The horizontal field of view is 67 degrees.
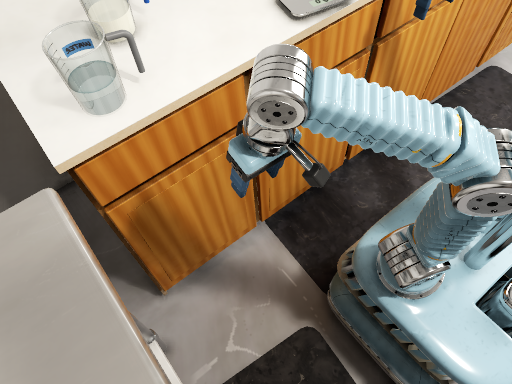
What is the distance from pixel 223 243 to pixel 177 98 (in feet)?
2.440

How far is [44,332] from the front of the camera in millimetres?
550

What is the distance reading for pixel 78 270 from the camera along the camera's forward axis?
1.964ft

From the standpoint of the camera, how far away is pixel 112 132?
76.9 centimetres

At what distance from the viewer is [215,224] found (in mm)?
1305

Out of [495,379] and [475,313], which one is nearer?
[495,379]

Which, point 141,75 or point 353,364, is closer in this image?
point 141,75

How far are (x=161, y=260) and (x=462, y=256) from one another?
0.868 metres

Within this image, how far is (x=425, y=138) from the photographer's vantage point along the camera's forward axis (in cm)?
43.9

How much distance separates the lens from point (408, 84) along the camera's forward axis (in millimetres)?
1551

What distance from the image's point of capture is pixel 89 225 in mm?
1708

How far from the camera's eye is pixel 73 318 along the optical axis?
1.835 ft

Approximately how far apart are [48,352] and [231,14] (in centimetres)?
81.8

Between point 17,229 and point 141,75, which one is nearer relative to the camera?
point 17,229

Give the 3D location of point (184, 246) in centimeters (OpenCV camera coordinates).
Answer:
(-23.4, 17.8, 127.0)

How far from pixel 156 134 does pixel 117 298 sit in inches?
15.48

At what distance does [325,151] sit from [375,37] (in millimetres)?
435

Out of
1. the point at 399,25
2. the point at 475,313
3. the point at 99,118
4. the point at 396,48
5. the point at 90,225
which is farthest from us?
the point at 90,225

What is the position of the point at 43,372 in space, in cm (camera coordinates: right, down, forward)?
(-28.5, 24.2, 52.2)

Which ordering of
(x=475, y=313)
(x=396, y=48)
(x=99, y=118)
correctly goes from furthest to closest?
(x=396, y=48) → (x=475, y=313) → (x=99, y=118)

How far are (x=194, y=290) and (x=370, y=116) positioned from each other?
1256 millimetres

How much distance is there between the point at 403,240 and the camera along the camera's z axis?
2.628 feet

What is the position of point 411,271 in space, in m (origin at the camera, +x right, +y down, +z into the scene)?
(0.313, 0.160, 0.782)
